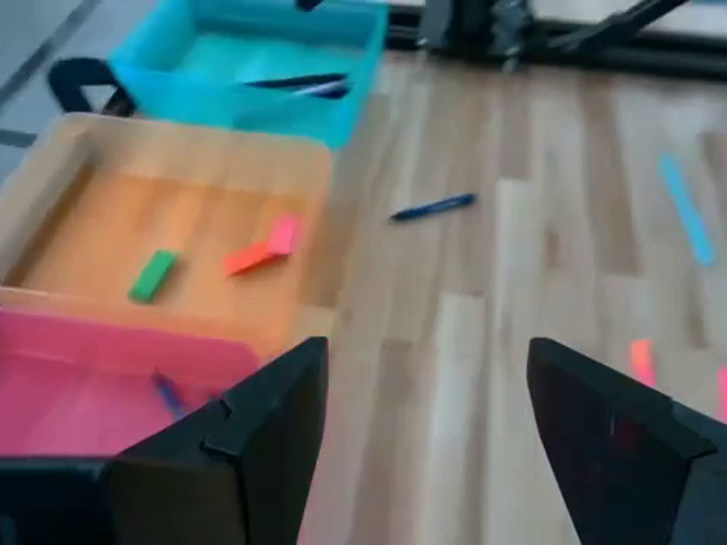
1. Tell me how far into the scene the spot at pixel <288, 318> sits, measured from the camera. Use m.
About 0.407 m
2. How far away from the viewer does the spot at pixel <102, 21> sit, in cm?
About 218.4 cm
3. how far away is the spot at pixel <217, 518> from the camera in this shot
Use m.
About 0.052 m
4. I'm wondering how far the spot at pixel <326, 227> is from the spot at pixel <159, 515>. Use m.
About 0.424 m
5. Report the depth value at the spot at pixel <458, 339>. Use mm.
About 393 mm
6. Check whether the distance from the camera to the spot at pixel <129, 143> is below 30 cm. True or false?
False
